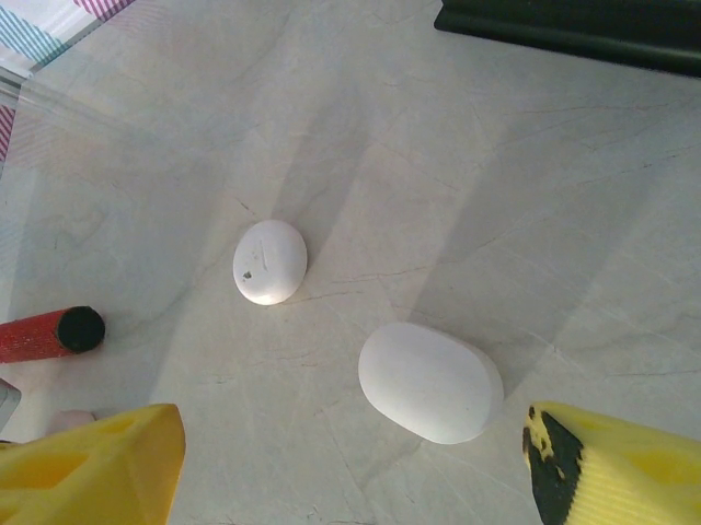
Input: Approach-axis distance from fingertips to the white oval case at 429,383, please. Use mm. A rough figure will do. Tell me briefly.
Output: Close to 62 millimetres.
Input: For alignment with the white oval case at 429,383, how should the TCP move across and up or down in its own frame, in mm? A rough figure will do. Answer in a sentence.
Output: It's 31 millimetres right and 43 millimetres down.
